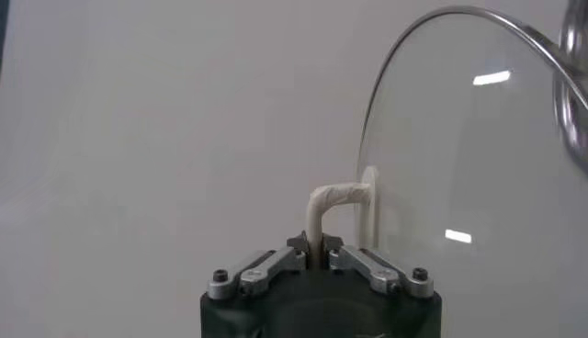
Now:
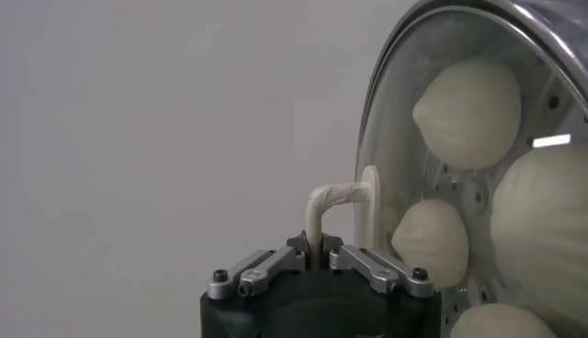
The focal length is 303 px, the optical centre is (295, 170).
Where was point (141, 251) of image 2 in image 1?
[311, 107]
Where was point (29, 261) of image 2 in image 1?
[224, 105]
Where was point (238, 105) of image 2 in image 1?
out of view
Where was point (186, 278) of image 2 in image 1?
[347, 136]
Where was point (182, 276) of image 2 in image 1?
[343, 133]
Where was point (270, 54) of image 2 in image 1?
out of view
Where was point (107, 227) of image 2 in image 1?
[285, 83]
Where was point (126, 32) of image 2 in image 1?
out of view
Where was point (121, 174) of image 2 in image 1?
[303, 38]
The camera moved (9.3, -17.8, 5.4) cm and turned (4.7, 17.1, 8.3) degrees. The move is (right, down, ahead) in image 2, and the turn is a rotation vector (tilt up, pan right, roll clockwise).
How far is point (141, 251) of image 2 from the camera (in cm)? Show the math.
In image 1: (311, 107)
Lens distortion: small
Corrected for the turn = (311, 107) rotated by (-4.7, -17.1, -8.3) degrees = (212, 136)
Disparity in y = 136 - 251 = -115 px
Pixels from centre = 136 - 170 = -34 px
Depth = (focal length × move down - pixels from centre × move ahead) / disparity = (303 × (-17.8) - (-34) × 5.4) / (-115) = (-5393.4 - (-183.6)) / (-115) = -5209.8 / (-115) = 45.3 cm
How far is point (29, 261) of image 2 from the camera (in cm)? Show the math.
In image 1: (224, 105)
Lens distortion: small
Corrected for the turn = (224, 105) rotated by (-4.7, -17.1, -8.3) degrees = (112, 143)
Disparity in y = 143 - 261 = -118 px
Pixels from centre = 143 - 170 = -27 px
Depth = (focal length × move down - pixels from centre × move ahead) / disparity = (303 × (-17.8) - (-27) × 5.4) / (-118) = (-5393.4 - (-145.8)) / (-118) = -5247.6 / (-118) = 44.5 cm
